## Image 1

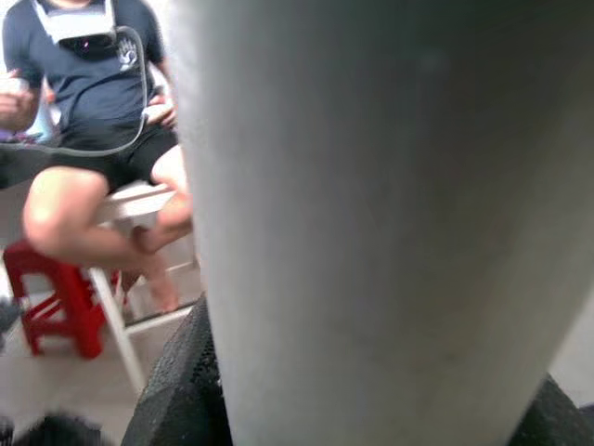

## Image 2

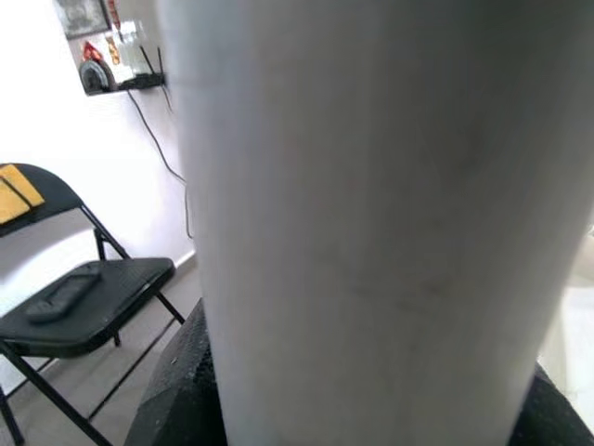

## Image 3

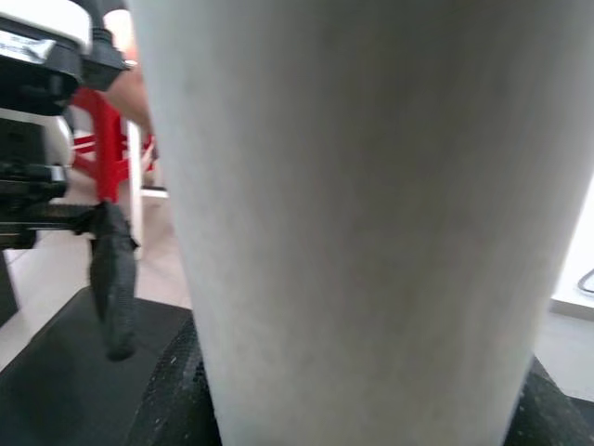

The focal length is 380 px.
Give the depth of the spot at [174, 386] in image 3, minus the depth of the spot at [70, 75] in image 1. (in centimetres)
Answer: -92.6 cm
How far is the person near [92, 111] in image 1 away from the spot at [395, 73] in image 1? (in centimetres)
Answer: 114.8 cm
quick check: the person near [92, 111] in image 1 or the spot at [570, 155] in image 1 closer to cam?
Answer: the spot at [570, 155] in image 1
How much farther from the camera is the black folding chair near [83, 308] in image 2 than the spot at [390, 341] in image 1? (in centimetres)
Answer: 79.9 cm
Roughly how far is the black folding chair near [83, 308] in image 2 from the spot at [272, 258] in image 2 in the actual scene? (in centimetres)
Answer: 95.4 cm
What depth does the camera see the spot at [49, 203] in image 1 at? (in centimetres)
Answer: 81.8 cm
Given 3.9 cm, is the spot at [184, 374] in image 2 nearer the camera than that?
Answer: no
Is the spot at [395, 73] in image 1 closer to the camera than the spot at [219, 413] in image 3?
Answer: yes
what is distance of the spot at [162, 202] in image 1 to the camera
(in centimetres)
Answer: 97.9 cm
